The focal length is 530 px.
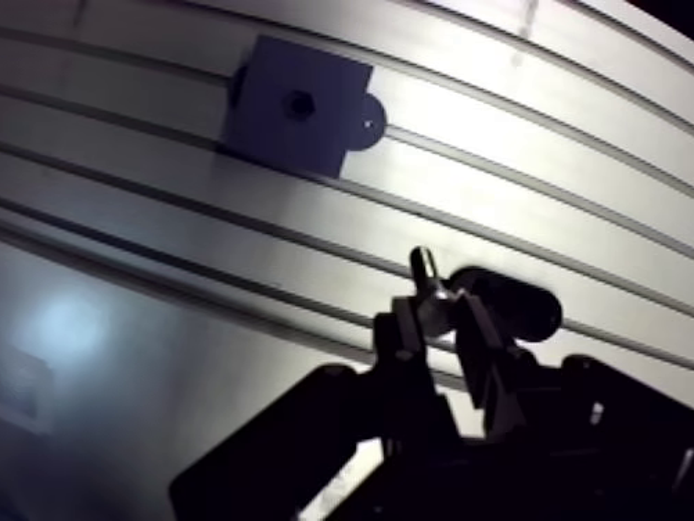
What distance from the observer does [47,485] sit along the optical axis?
1.573ft

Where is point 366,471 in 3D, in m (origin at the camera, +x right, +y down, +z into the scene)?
(0.018, 0.193, 0.459)

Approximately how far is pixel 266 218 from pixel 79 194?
0.16 metres

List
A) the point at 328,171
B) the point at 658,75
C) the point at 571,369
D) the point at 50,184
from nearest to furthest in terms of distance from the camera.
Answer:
the point at 571,369
the point at 328,171
the point at 658,75
the point at 50,184

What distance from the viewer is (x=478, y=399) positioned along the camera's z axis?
0.481 ft

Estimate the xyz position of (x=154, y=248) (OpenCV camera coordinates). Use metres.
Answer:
(-0.160, -0.010, 0.422)

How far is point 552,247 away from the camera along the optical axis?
408 mm

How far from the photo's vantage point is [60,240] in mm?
415

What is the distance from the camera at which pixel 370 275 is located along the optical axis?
1.375 ft

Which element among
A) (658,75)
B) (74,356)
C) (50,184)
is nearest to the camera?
(658,75)

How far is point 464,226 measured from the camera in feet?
1.36

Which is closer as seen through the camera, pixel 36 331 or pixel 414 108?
pixel 414 108

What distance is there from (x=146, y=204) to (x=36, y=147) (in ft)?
0.38

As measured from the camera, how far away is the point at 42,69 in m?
0.37

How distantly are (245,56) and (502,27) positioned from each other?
19.4 cm

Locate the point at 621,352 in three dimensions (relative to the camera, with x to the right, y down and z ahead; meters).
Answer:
(0.251, 0.084, 0.435)

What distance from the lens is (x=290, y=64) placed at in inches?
12.11

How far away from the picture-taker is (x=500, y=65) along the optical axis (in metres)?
0.37

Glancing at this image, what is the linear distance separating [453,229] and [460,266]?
0.101 ft

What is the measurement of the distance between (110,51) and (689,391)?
62.1cm

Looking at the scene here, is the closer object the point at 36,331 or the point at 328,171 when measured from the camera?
the point at 328,171

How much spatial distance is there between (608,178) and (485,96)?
12.1cm
